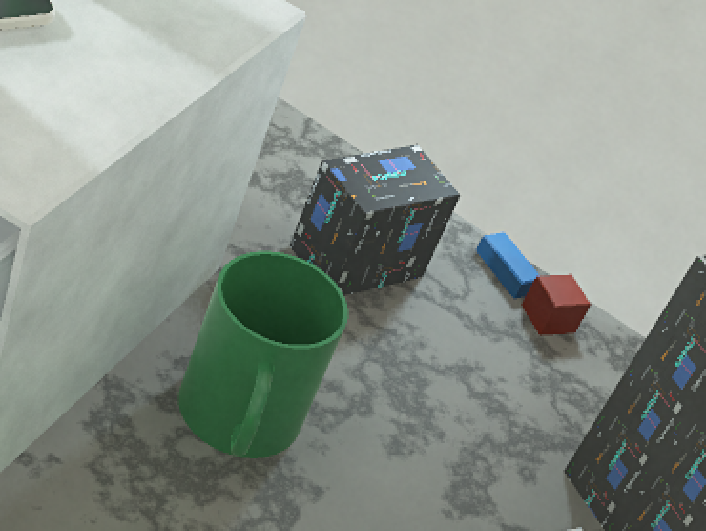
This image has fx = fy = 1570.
* **the cube at (556, 304) behind the point at (657, 491) (depth):** 0.166 meters
* **the point at (243, 232) behind the point at (283, 277) (depth):** 0.165 meters
* **Euclidean distance the cube at (556, 304) to the point at (111, 379):** 0.363 meters
* **sensor-to-point at (516, 398) distance:** 1.191 meters
* **distance camera to the point at (111, 379):** 1.078 meters
* **dist the point at (283, 277) to the point at (516, 398):** 0.229 meters
